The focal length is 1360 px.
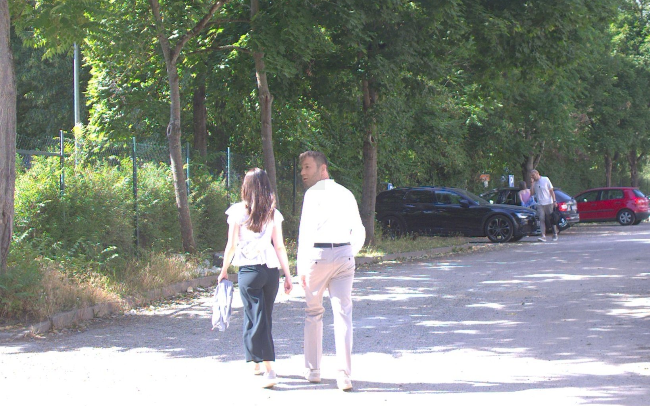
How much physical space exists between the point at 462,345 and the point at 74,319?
412 cm

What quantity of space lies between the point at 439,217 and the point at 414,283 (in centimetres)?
1603

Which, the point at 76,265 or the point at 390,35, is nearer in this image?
the point at 76,265

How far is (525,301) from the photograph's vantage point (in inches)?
659

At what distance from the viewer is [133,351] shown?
1270 cm

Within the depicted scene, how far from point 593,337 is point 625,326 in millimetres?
935

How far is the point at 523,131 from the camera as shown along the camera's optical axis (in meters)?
44.4

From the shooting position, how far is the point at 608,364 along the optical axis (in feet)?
37.1

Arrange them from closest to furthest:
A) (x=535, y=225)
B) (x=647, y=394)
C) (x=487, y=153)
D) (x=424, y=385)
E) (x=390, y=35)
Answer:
(x=647, y=394), (x=424, y=385), (x=390, y=35), (x=535, y=225), (x=487, y=153)

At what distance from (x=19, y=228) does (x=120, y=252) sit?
11.0 feet

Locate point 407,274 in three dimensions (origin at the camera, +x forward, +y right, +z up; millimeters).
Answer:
(21863, 1322, -1148)

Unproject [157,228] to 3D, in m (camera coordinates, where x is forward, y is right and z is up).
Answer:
(20.85, -2.57, -0.38)

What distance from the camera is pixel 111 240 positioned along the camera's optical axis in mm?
17606

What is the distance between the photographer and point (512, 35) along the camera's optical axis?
27899 mm

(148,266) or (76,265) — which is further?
(148,266)

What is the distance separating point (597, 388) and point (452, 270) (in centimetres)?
1233

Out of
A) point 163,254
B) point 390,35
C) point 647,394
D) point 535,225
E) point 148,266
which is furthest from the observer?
point 535,225

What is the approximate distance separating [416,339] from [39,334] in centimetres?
370

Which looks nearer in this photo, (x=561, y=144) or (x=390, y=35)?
(x=390, y=35)

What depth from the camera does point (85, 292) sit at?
15.0 metres

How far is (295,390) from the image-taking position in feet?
33.8

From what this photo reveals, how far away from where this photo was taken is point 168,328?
14458mm

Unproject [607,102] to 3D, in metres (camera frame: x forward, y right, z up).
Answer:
(60.48, 12.50, 4.45)
